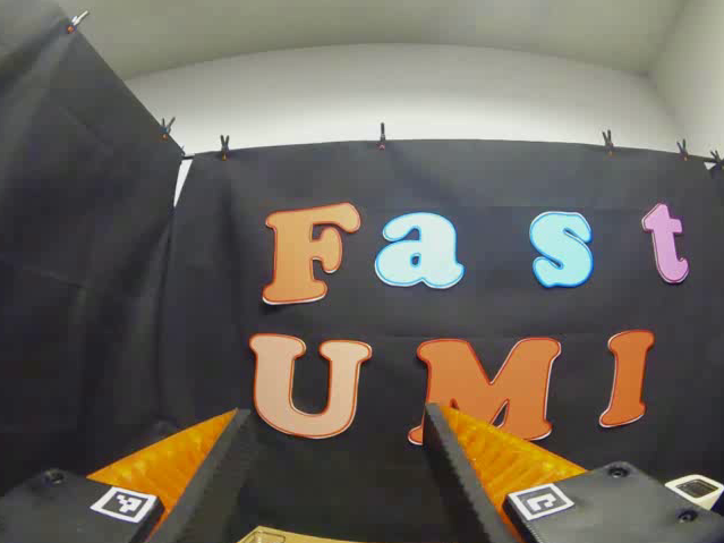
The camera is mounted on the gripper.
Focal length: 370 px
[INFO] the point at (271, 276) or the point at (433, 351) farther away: point at (271, 276)
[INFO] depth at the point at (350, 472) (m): 0.79
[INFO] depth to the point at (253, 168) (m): 1.19
